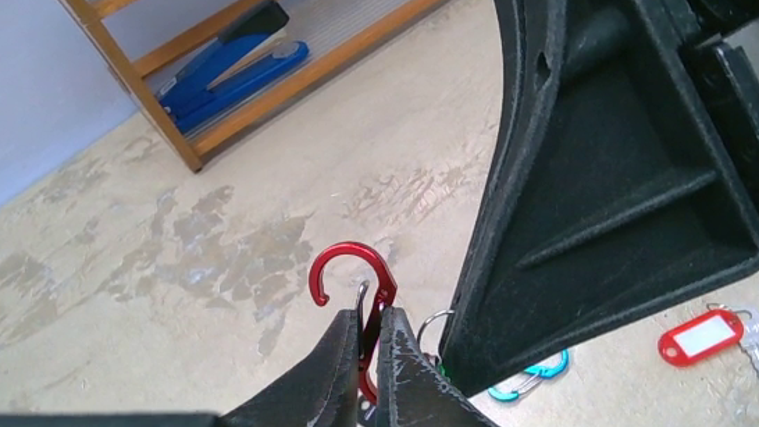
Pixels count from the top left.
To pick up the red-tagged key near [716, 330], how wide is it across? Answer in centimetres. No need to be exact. 2cm.
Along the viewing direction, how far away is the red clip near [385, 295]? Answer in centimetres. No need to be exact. 14cm.
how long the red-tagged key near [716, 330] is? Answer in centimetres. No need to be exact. 5cm.
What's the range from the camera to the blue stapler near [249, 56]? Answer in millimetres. 512mm.
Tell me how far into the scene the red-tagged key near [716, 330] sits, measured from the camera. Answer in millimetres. 305mm.
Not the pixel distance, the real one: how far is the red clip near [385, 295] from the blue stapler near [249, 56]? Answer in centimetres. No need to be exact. 44cm.
